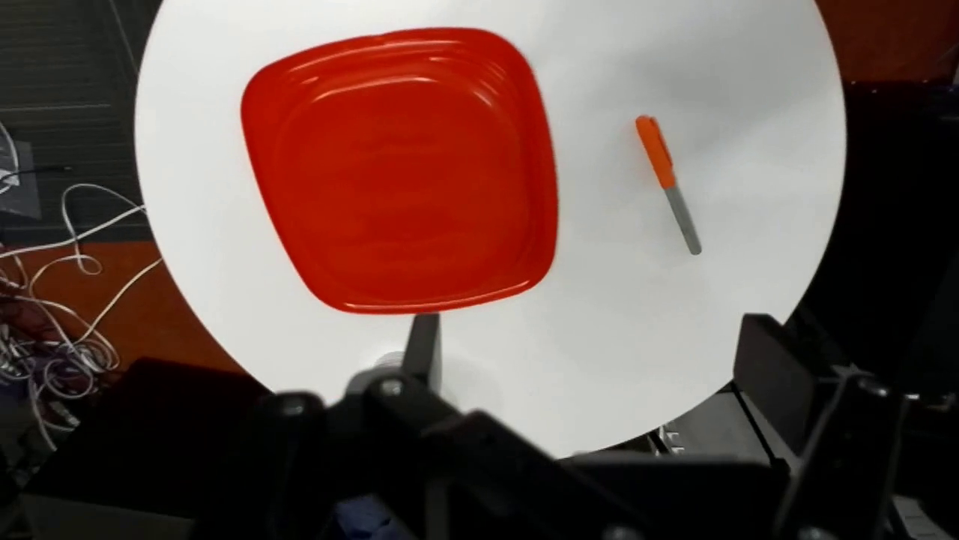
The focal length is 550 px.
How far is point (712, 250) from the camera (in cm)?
50.1
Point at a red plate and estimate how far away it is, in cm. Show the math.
Position in the image: (398, 130)
Endpoints: (264, 198), (550, 147)
Size in pixels = √((550 - 264)² + (198 - 147)²) = 291 px
Physical size ≈ 24.9 cm
Depth = focal length · physical size / size in pixels = 550 · 24.9 / 291 = 47.1 cm
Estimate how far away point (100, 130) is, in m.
1.231
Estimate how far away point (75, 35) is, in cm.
112.7
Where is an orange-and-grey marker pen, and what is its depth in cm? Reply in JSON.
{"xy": [650, 136], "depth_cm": 43.8}
